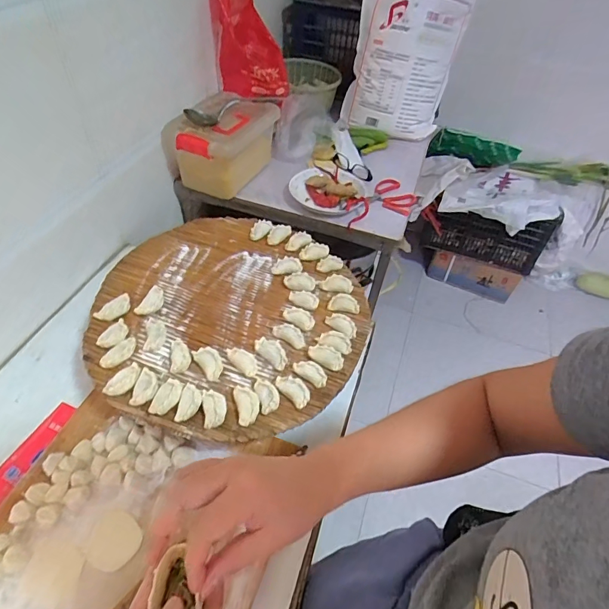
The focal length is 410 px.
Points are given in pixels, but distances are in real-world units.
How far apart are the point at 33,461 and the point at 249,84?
1052 mm

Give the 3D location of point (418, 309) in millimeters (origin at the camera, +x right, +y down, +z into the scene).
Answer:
(536, 24, 1924)

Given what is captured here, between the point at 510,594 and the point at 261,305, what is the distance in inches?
21.54

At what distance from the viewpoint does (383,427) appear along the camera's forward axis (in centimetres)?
36.3

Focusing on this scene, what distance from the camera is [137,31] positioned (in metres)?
0.97

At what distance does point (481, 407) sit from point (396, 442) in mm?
98

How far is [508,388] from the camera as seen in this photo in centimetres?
38.8

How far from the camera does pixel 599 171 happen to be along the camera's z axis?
1.62 m

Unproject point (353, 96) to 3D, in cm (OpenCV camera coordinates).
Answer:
(15.9, -67.1, 132.5)

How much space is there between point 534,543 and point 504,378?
0.17 meters

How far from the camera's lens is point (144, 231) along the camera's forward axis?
1038 mm

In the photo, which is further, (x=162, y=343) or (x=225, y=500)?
(x=162, y=343)

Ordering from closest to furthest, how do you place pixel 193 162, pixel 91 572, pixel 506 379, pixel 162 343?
pixel 506 379 < pixel 91 572 < pixel 162 343 < pixel 193 162

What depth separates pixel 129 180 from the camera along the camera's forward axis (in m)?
1.01

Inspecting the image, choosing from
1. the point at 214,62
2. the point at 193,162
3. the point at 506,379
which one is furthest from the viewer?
the point at 214,62

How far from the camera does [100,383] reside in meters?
0.60

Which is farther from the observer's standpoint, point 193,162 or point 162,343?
point 193,162

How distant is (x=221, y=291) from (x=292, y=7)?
55.05 inches

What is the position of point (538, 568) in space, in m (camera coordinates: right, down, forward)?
(0.135, 0.153, 0.238)

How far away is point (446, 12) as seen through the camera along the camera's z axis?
43.18 inches

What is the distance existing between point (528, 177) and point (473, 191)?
0.845 feet

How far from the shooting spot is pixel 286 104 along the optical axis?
1.14 m

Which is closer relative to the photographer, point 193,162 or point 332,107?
point 193,162
